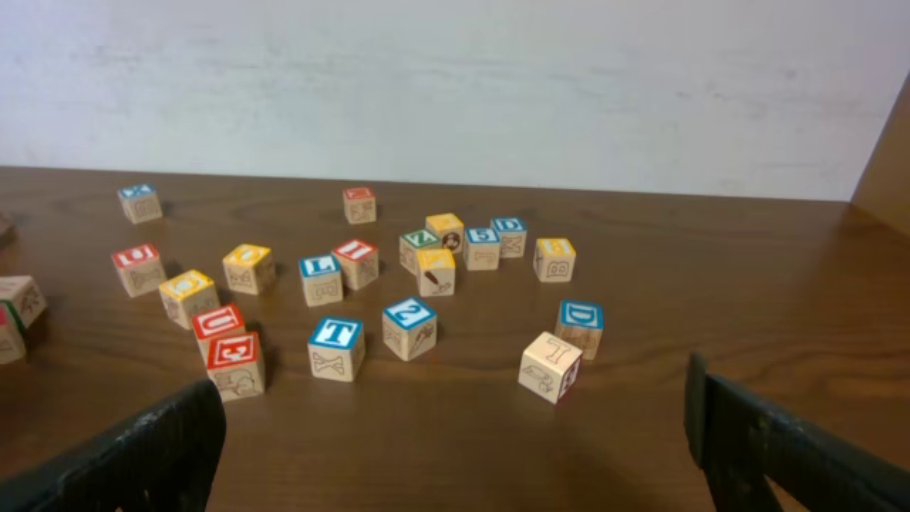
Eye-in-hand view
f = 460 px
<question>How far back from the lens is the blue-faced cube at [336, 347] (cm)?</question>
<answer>30.3 centimetres</answer>
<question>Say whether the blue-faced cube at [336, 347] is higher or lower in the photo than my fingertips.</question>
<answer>higher</answer>
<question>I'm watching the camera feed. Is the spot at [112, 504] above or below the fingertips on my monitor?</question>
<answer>below</answer>
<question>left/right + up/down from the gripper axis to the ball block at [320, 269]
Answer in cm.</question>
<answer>left 10.9 centimetres; down 9.8 centimetres</answer>
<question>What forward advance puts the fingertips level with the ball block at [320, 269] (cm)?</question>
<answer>26.7 centimetres</answer>
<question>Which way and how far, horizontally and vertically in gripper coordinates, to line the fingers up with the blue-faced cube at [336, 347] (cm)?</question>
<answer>left 7.6 centimetres; down 11.1 centimetres</answer>
